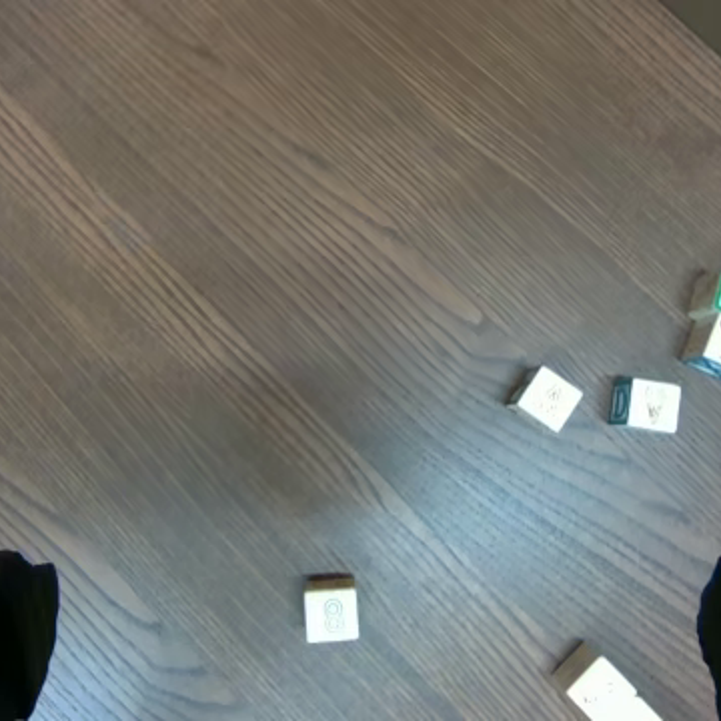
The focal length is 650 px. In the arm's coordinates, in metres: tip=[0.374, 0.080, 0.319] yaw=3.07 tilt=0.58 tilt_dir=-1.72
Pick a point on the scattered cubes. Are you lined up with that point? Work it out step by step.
Scattered cubes: pixel (649, 403)
Going straight down, the gripper lands at: (325, 478)
Gap right in the picture ≈ 0.200 m
Gap up in the picture ≈ 0.047 m
Picture right, in the arm's axes = (cos(yaw), sin(yaw)) = (cos(3.07), sin(3.07)) = (-0.997, 0.072)
Picture up, in the arm's axes = (-sin(yaw), cos(yaw)) = (-0.072, -0.997)
Move = gap right * picture right + gap up * picture up = 0.200 * (-0.997, 0.072) + 0.047 * (-0.072, -0.997) = (-0.203, -0.032) m
Target = tip + move = (0.374, 0.080) + (-0.203, -0.032) = (0.171, 0.048) m
Distance to move = sqrt((-0.203)^2 + (-0.032)^2) = 0.206 m
Lined up (within 0.02 m)? 0.206 >= 0.02, so no
